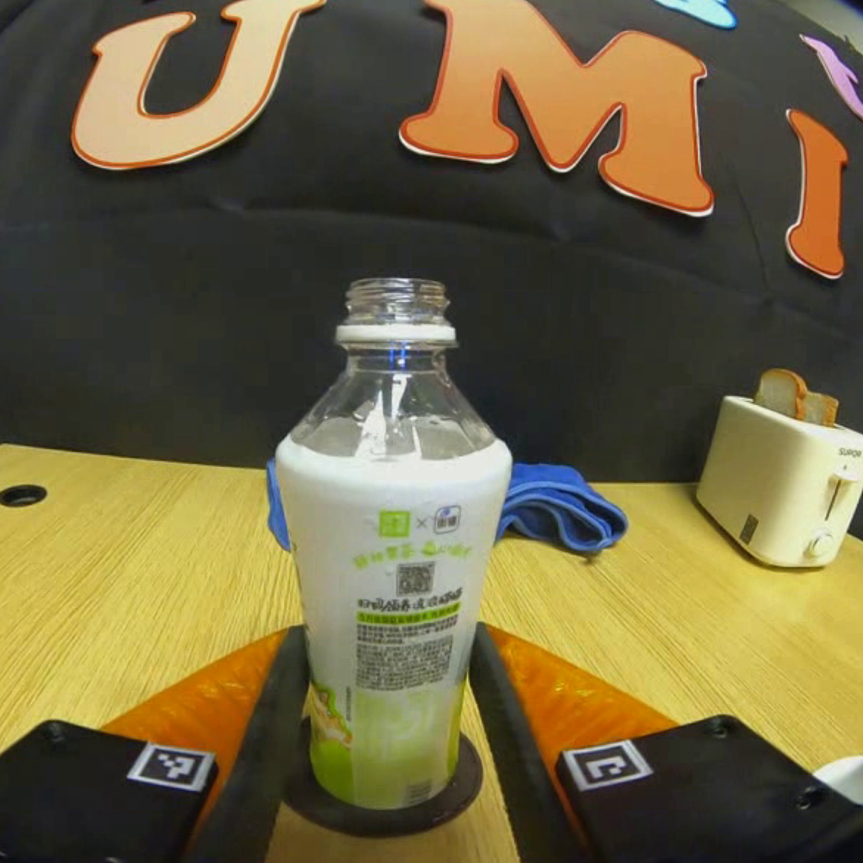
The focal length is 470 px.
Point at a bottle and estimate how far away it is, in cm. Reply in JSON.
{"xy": [389, 460], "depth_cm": 9.2}
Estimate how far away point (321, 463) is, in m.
0.094
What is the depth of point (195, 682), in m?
0.099
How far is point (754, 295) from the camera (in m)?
0.437
